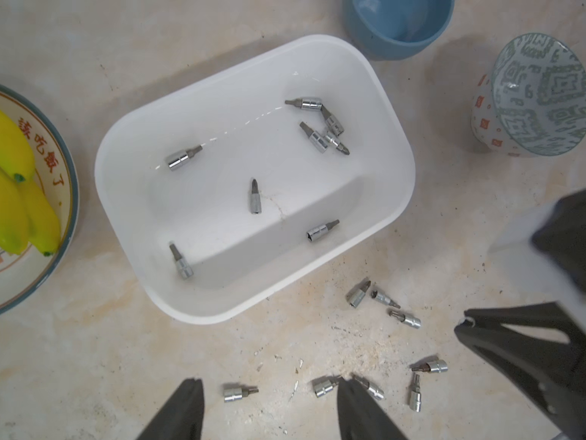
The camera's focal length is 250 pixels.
Figure out the length of the storage box at pixel x=118, y=174.
~24.1 cm
Teleop here, how wide is the storage box at pixel x=118, y=174 so I can set the jaws?
~16.3 cm
How far is the plate at pixel x=48, y=158 away from the grey patterned bowl at pixel x=545, y=90?
~51.1 cm
quick check: the storage box at pixel x=118, y=174 or the grey patterned bowl at pixel x=545, y=90 closer to cam?
The storage box
